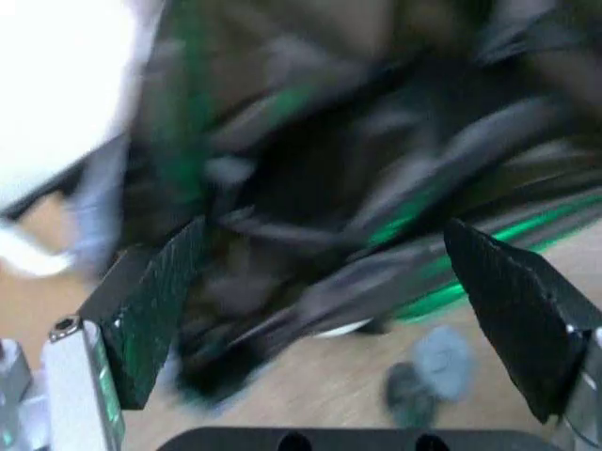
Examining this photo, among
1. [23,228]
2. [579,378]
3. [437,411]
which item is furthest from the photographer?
[23,228]

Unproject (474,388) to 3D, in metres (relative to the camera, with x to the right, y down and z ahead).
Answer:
(0.204, 0.140, 0.350)

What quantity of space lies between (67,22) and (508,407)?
0.621m

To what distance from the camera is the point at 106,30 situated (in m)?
0.395

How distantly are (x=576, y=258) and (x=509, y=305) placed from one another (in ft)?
1.385

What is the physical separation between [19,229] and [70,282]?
0.373 feet

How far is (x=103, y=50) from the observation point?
0.404m

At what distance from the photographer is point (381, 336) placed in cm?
38.4

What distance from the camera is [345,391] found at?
36.7 centimetres

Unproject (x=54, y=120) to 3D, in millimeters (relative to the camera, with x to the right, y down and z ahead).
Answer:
(-339, -112, 417)

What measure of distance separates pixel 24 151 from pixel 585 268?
0.754 meters

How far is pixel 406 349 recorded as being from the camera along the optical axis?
375mm

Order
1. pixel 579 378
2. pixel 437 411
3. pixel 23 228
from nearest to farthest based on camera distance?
1. pixel 579 378
2. pixel 437 411
3. pixel 23 228

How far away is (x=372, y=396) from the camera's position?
1.186 ft

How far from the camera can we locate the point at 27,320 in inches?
14.64

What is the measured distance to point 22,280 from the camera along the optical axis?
38.9cm

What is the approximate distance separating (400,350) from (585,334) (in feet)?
1.071

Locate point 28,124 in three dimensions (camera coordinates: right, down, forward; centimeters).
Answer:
(-36.1, -10.4, 40.1)

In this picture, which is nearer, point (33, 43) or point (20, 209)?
point (33, 43)

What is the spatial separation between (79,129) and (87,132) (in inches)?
0.40

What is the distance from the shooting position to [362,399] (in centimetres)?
36.1

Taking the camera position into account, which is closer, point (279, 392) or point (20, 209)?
point (279, 392)

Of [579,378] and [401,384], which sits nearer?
[579,378]
